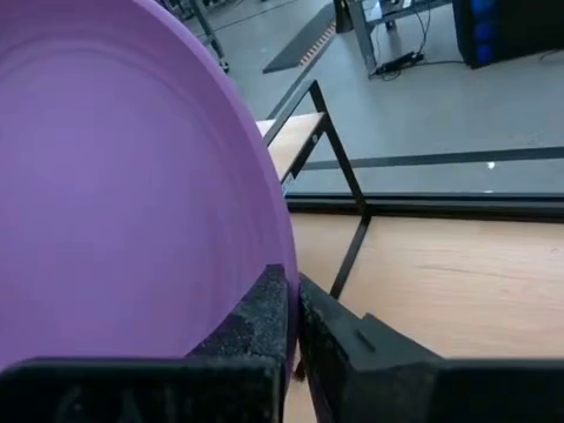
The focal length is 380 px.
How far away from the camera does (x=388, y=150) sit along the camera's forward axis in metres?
2.00

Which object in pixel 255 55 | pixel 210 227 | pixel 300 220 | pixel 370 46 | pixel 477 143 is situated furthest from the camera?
pixel 255 55

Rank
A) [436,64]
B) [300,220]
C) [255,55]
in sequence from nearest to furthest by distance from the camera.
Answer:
[300,220] < [436,64] < [255,55]

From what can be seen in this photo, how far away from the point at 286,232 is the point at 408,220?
13.86 inches

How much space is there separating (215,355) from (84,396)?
0.084ft

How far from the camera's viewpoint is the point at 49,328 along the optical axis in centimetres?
14.5

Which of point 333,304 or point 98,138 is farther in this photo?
point 98,138

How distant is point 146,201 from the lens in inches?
5.14

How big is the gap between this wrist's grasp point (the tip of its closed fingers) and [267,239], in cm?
1.3

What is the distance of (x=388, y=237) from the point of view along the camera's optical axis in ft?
1.37

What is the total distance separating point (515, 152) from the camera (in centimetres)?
166.5

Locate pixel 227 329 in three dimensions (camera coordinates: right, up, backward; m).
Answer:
(-0.010, -0.021, -0.067)

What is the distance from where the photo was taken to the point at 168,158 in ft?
0.41

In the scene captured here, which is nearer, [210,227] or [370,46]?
[210,227]

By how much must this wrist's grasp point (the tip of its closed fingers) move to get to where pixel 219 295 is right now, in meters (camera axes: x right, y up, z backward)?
(-0.022, -0.009, -0.018)

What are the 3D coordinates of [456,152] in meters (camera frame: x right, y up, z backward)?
(0.786, 0.269, -1.804)

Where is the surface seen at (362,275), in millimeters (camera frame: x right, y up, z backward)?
(80, -65, -395)

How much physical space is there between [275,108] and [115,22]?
2.88m

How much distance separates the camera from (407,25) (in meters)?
2.93

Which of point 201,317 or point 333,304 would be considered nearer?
point 333,304

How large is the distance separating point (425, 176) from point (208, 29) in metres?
3.24

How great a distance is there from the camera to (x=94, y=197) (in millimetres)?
134

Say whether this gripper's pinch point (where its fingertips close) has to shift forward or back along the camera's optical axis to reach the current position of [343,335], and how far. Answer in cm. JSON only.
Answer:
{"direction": "back", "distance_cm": 4.3}

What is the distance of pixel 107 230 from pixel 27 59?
68mm

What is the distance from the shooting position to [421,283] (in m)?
0.36

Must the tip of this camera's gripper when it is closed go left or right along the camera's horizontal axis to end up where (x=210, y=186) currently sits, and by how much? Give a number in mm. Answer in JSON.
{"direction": "left", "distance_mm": 24}

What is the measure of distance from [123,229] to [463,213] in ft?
1.16
